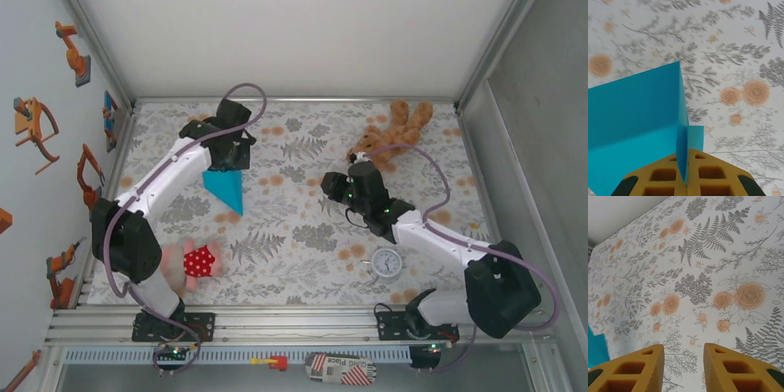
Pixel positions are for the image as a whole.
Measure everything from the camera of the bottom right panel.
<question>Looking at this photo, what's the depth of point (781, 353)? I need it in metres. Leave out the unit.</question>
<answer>0.187</answer>
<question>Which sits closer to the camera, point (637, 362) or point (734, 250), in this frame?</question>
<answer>point (637, 362)</answer>
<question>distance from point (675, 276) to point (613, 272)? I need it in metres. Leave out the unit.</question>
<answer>0.275</answer>
